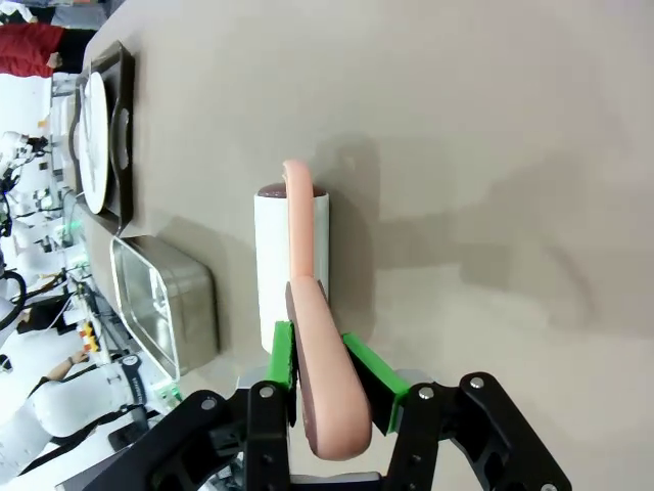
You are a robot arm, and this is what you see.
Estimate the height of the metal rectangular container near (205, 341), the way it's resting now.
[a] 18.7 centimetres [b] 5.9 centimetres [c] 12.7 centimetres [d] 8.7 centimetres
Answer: b
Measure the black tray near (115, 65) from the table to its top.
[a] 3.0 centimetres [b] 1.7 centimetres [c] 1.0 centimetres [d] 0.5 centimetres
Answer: a
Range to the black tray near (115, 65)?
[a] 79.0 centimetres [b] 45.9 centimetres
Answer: b
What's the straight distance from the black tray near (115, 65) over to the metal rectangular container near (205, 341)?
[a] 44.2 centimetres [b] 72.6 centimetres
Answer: a
